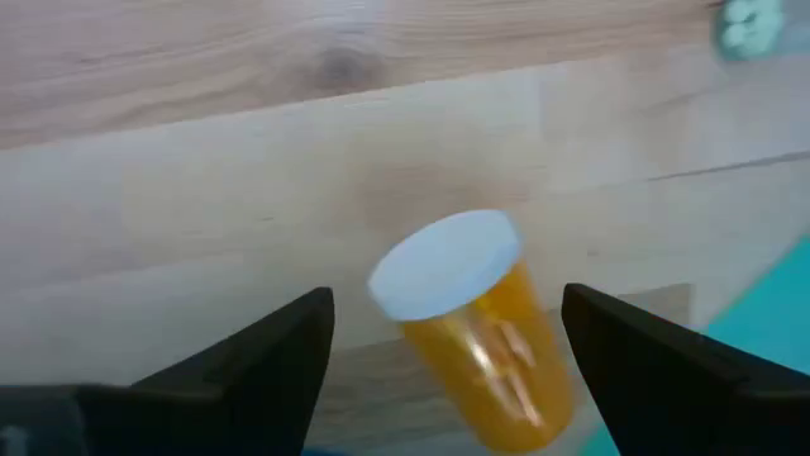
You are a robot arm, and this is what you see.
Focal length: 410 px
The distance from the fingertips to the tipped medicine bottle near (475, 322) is 1.5 cm.
